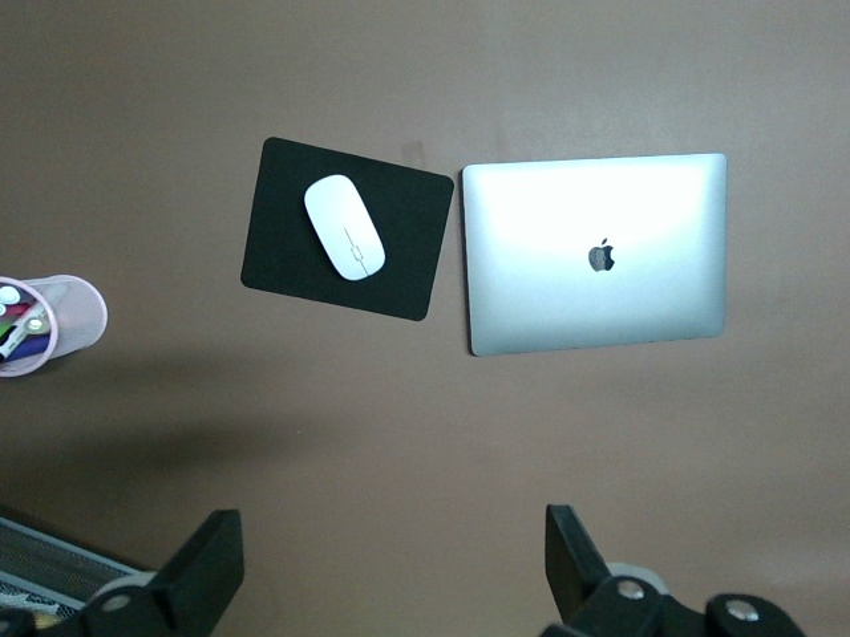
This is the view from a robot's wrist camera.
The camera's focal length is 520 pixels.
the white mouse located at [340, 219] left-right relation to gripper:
left
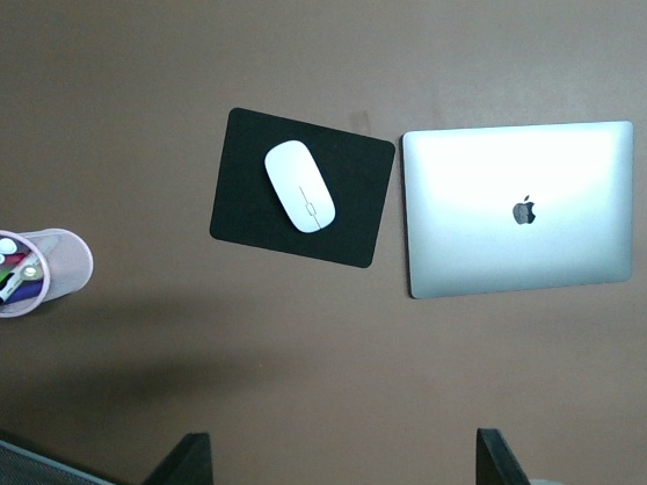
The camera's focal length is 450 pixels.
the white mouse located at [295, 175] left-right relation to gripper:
left
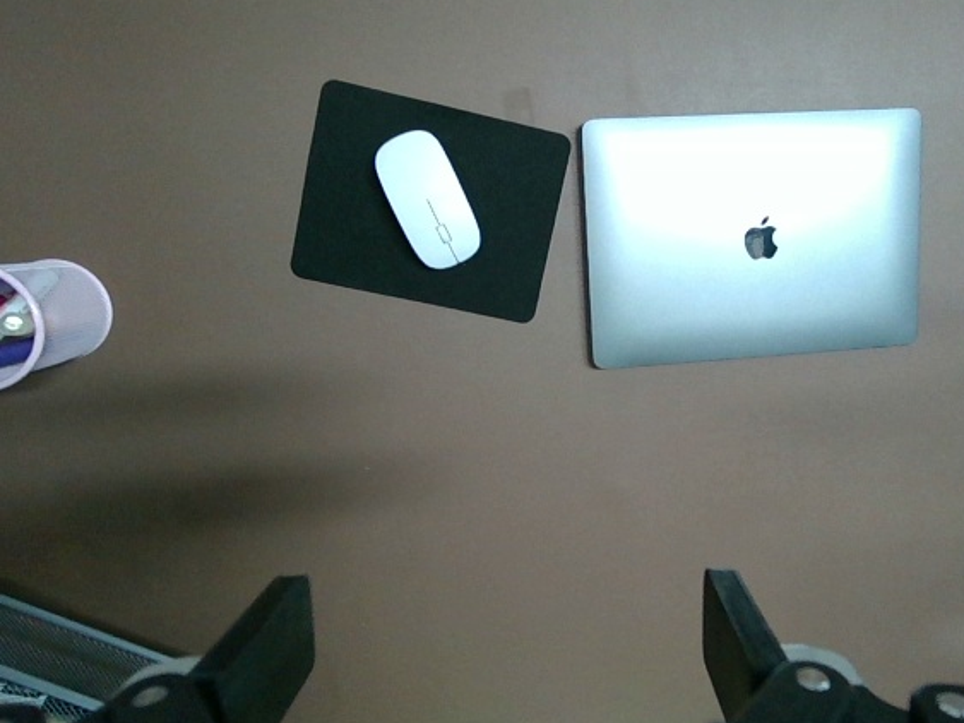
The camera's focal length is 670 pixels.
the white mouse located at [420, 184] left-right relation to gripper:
left
